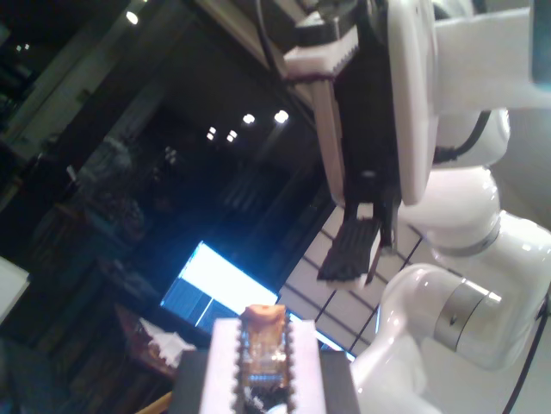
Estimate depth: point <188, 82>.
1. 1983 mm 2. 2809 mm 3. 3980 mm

2. 2809 mm

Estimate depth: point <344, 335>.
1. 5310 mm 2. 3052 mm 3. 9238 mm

2. 3052 mm

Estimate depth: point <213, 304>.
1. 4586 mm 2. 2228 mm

2. 2228 mm

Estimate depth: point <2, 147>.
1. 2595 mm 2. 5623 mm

1. 2595 mm

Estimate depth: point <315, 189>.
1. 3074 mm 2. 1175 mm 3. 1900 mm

1. 3074 mm

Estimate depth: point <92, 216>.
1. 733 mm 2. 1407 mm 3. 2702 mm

3. 2702 mm

